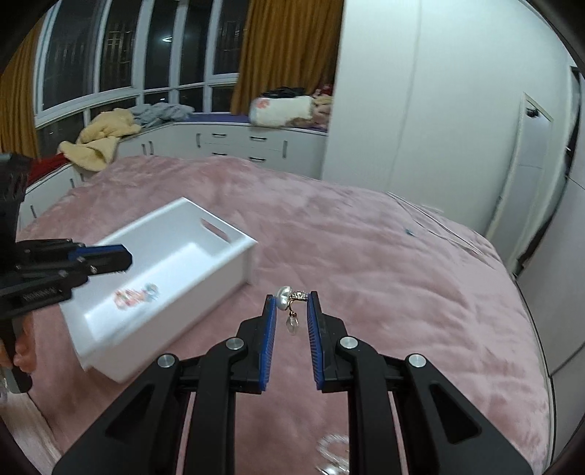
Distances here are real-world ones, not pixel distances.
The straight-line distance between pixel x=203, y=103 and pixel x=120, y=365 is 104.1 in.
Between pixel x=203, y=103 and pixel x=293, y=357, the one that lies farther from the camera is pixel x=203, y=103.
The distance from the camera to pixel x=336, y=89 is 37.2 in.
